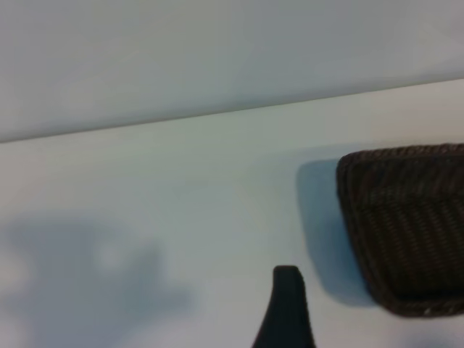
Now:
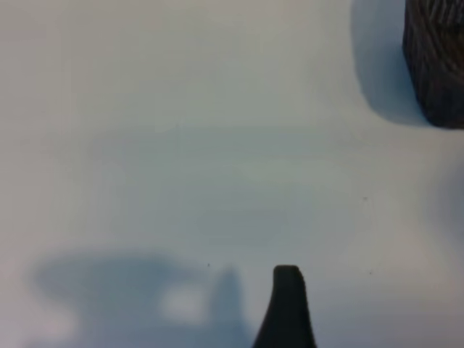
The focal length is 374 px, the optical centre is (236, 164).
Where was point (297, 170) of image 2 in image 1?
out of view
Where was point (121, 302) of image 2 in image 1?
out of view
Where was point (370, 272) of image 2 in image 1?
out of view
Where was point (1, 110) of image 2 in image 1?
out of view
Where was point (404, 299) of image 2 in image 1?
out of view
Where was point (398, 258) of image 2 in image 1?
out of view
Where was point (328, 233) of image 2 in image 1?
out of view
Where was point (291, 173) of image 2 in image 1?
out of view
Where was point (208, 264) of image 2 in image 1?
out of view
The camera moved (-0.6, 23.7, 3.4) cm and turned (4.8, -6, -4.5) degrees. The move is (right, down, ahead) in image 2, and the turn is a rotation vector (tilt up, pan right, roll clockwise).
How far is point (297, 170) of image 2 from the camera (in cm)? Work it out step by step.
In image 1: out of view, so can't triangulate
Depth ~ 32.4 cm
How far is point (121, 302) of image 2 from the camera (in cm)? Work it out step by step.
In image 1: out of view, so can't triangulate
Depth ~ 27.2 cm
